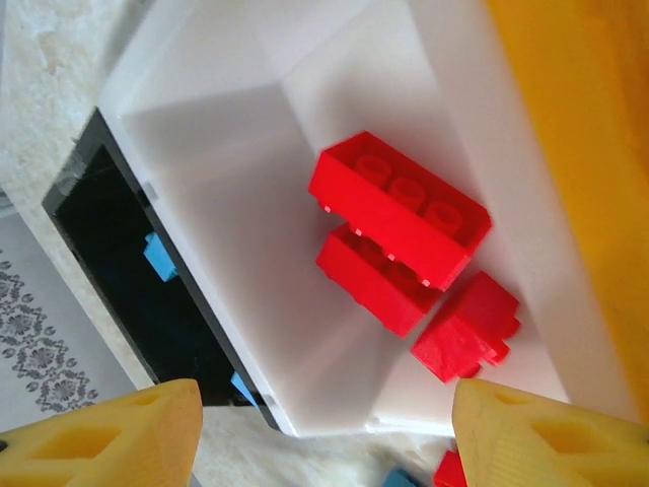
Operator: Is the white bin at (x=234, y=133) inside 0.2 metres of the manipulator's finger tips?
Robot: Yes
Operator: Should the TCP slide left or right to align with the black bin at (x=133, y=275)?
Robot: Left, that's it.
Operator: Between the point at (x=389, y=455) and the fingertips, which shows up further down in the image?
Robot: In the image, the point at (x=389, y=455) appears further down.
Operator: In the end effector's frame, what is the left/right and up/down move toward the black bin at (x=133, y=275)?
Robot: It's 0.115 metres left and 0.046 metres down in the gripper's frame.
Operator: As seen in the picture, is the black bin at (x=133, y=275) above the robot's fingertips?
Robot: Yes.
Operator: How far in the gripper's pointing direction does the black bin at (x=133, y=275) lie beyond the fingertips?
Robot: 0.139 metres from the fingertips.
